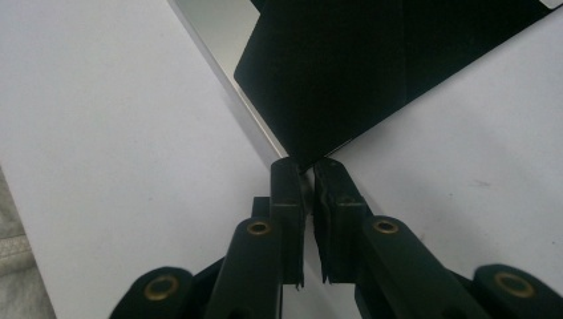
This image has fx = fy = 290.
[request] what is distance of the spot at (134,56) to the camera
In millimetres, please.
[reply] About 135 mm.
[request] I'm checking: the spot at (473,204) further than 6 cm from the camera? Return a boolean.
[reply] True
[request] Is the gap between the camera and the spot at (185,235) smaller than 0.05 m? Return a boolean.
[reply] False
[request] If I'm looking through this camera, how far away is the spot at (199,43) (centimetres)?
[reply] The spot at (199,43) sits about 13.5 cm away.
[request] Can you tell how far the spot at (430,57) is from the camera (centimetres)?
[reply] Depth: 12.5 cm.
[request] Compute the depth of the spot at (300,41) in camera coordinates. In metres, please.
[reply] Approximately 0.111 m.
